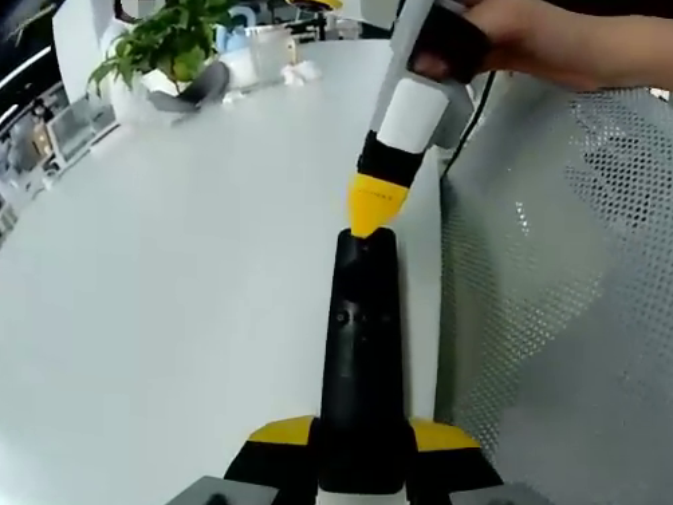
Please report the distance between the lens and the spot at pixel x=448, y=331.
16.2 centimeters.
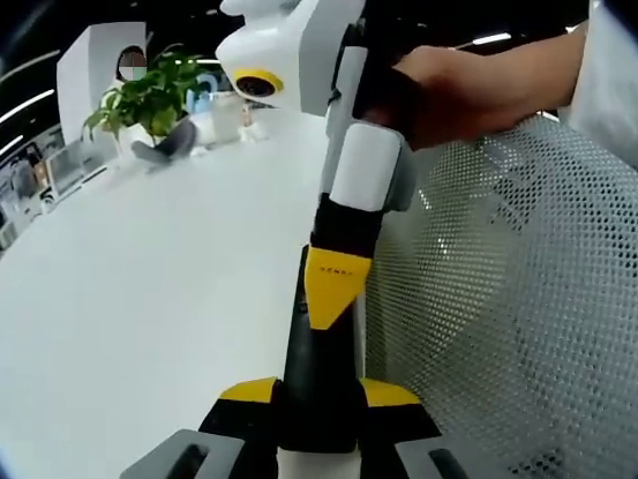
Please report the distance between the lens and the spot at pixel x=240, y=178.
35.2 centimeters.
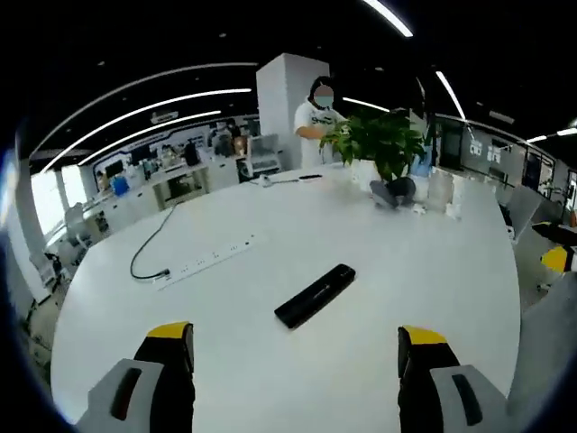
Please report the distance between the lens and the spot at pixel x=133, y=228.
59.3 centimeters.
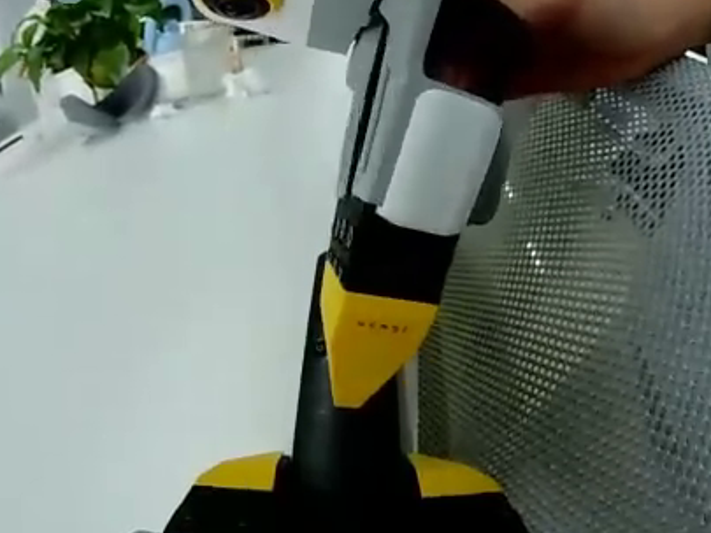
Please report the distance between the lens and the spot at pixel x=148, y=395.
14.0 centimeters.
